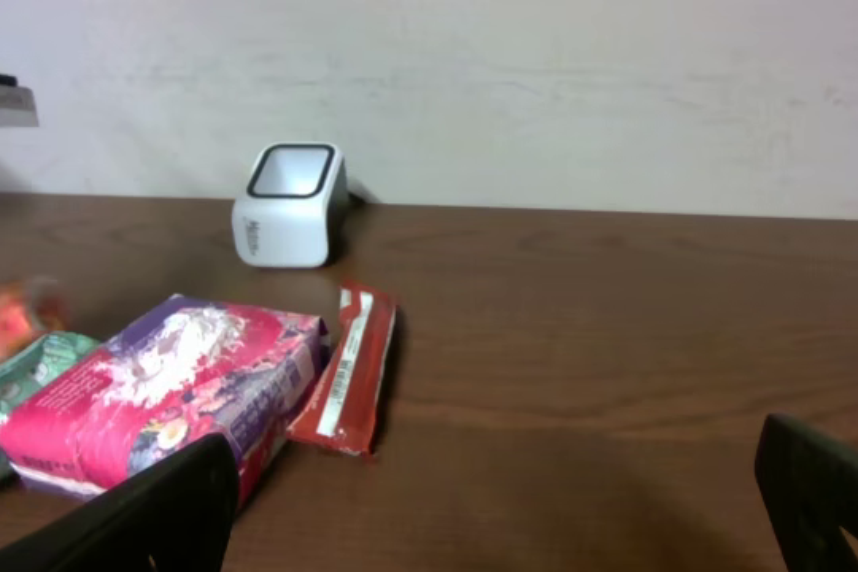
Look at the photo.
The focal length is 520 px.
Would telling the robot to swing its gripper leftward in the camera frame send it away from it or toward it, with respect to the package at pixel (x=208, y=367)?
Toward it
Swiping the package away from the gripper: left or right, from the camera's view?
Left
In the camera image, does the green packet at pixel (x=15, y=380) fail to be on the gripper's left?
No
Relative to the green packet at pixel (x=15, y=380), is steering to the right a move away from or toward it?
Away from
